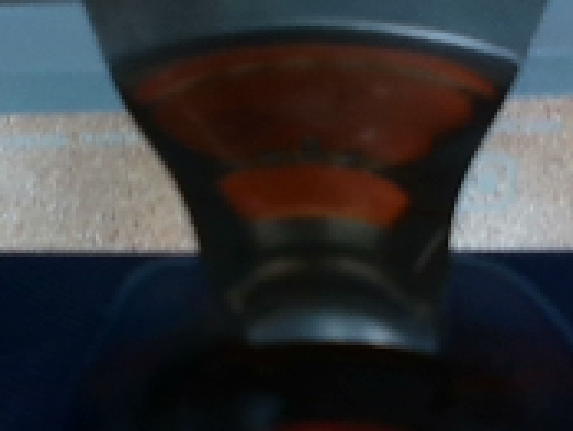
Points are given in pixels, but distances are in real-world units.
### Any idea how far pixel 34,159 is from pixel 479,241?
11.9 centimetres

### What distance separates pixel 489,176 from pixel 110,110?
11.1 centimetres

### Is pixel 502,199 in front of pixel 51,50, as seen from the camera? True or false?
false

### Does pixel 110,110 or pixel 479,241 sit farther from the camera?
pixel 479,241

